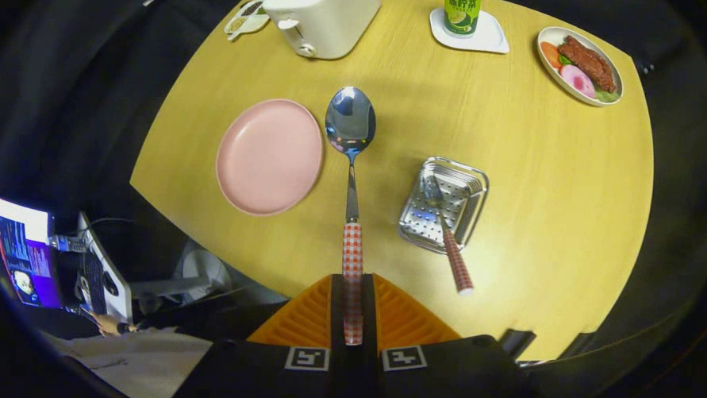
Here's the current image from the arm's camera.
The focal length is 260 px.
Going by depth from the camera, is the spot at pixel [447, 349] the nearer one relative to the yellow wooden table at [555, 199]?

yes

What's the distance to the spot at pixel [528, 141] from the camera position?

30.5 cm

Depth reading at the spot at pixel [482, 28]?

33.2 cm

Determine whether the spot at pixel [187, 130] is positioned farther from the camera than the spot at pixel [381, 159].

yes

The spot at pixel [160, 82] nearer to the lens than the spot at pixel [536, 71]?

no

